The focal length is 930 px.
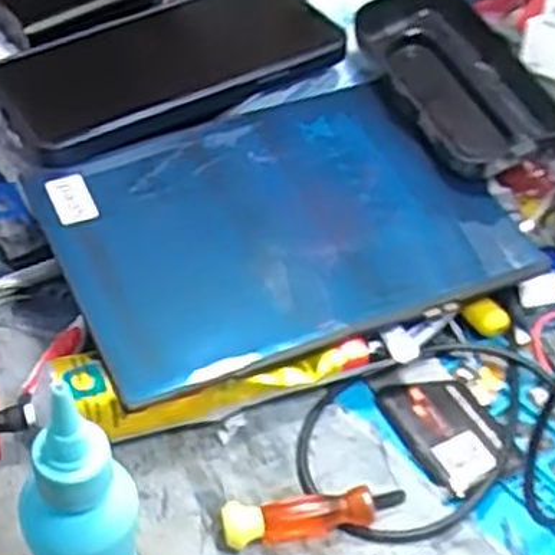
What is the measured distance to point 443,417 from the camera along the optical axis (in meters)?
0.374

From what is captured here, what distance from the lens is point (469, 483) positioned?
1.168ft

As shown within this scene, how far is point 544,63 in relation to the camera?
0.459 metres

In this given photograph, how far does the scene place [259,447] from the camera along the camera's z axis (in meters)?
0.366

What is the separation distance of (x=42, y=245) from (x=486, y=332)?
0.652ft

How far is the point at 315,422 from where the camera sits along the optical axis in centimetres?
37.5

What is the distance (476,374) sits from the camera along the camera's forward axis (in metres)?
0.393

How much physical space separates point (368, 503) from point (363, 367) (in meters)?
0.059

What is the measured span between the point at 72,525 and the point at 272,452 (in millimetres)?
125

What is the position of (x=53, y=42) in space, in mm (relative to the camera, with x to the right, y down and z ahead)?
(-112, -117, 468)

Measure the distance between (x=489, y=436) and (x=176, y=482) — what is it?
12.1cm

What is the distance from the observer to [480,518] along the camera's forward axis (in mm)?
346

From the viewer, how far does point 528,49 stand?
463 mm

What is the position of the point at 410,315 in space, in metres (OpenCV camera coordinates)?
(0.052, 0.016, 0.381)

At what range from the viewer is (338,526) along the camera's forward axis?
34.0cm

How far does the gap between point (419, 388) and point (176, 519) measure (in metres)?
0.112

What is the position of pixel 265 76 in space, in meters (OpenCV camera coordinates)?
(-0.007, -0.091, 0.438)
